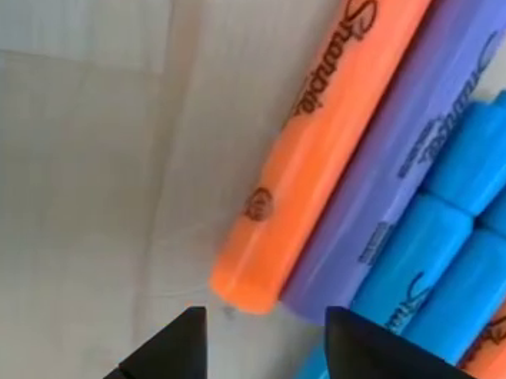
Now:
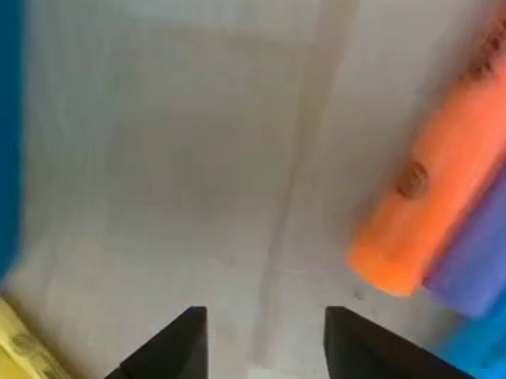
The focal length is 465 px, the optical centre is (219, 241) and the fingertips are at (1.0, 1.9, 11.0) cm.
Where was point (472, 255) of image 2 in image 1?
[317, 271]
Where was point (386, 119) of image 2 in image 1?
[237, 145]
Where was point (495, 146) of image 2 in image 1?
[327, 170]
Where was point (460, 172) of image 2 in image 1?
[301, 194]
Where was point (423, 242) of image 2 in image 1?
[275, 262]
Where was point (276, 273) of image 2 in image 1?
[146, 300]
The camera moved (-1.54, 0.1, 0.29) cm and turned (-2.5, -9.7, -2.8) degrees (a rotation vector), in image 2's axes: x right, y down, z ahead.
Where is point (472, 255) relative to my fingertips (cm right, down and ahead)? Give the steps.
Same point in image 1: (317, 271)
Lens distortion: small
Corrected for the turn = (317, 271) rotated by (2.5, 9.7, 2.8) degrees = (402, 259)
Parallax in x = 402 − 472 = -70 px
Pixels from centre = 402 − 219 = 183 px
Depth = (focal length × move right − pixels from centre × move ahead) / parallax = (465 × (-1.54) − 183 × 0.29) / (-70) = (-716.1 − 53.07) / (-70) = -769.17 / (-70) = 11.0 cm
Right of the camera = (x − centre x) × depth / focal length = (472 − 219) × 11.0 / 465 = 6.0 cm
Down from the camera = (y − centre y) × depth / focal length = (255 − 241) × 11.0 / 465 = 0.3 cm
From the fingertips = (right, down, depth) − fingertips = (6.0, 0.3, 11.0) − (1.0, 1.9, 11.0) = (5.0, -1.6, 0.0) cm
Would the fingertips close on that exact spot? no
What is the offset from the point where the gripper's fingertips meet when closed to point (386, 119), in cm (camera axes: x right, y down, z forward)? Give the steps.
Same point in image 1: (237, 145)
Lens distortion: small
Corrected for the turn = (237, 145) rotated by (2.5, 9.7, 2.8) degrees = (323, 124)
Parallax in x = 323 − 386 = -63 px
Pixels from centre = 323 − 219 = 104 px
Depth = (focal length × move right − pixels from centre × move ahead) / parallax = (465 × (-1.54) − 104 × 0.29) / (-63) = (-716.1 − 30.16) / (-63) = -746.26 / (-63) = 11.8 cm
Right of the camera = (x − centre x) × depth / focal length = (386 − 219) × 11.8 / 465 = 4.2 cm
Down from the camera = (y − centre y) × depth / focal length = (119 − 241) × 11.8 / 465 = -3.1 cm
From the fingertips = (right, down, depth) − fingertips = (4.2, -3.1, 11.8) − (1.0, 1.9, 11.0) = (3.2, -5.0, 0.8) cm
Would the fingertips close on that exact spot? no
